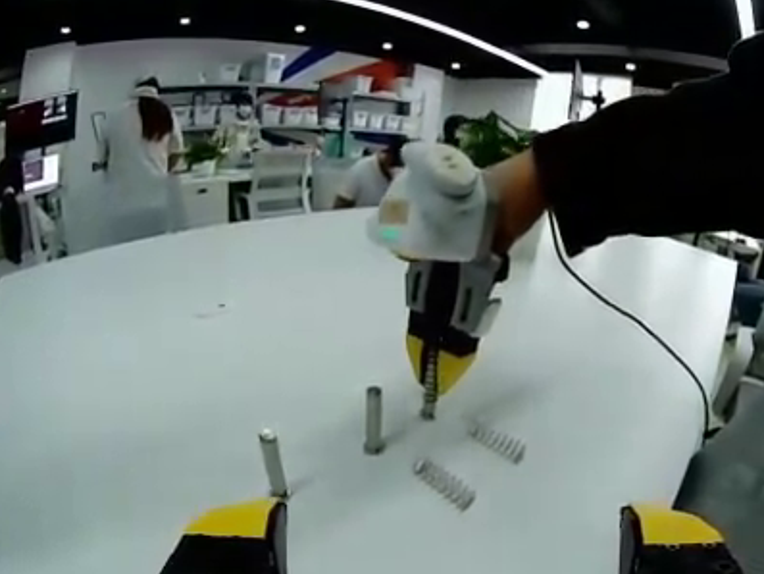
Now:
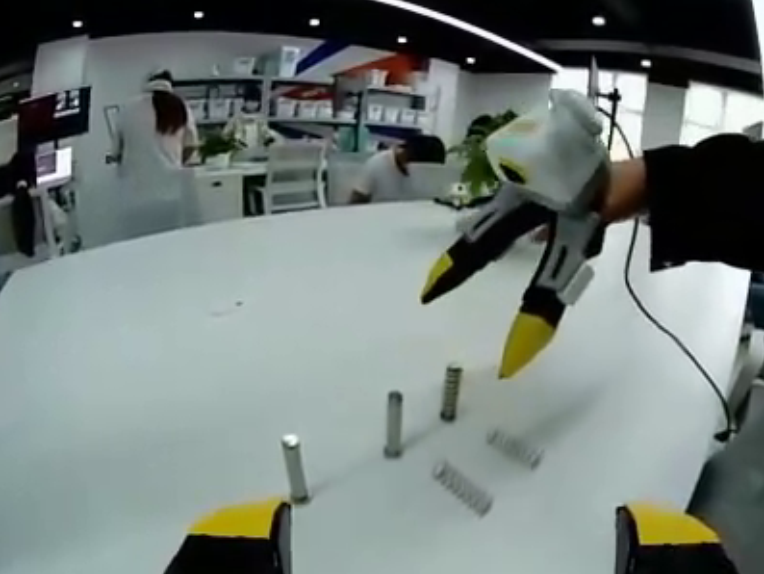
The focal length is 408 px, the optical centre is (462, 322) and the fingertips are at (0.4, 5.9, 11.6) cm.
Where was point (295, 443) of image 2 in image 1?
[272, 437]
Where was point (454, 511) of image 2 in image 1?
[436, 506]
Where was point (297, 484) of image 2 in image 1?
[276, 479]
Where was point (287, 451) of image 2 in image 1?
[265, 445]
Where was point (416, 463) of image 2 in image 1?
[397, 458]
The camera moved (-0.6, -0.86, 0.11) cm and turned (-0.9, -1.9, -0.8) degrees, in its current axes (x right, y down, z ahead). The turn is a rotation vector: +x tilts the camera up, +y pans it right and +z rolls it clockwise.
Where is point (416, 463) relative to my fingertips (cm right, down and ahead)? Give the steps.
Same point in image 1: (397, 458)
Lens distortion: too large to triangulate
Depth ~ 31.2 cm
Right of the camera ~ -3.7 cm
Down from the camera ~ 11.3 cm
From the fingertips = (right, down, depth) - fingertips = (-3.7, 11.3, 31.2) - (0.4, 5.9, 11.6) = (-4.1, 5.4, 19.6) cm
Between the fingers? no
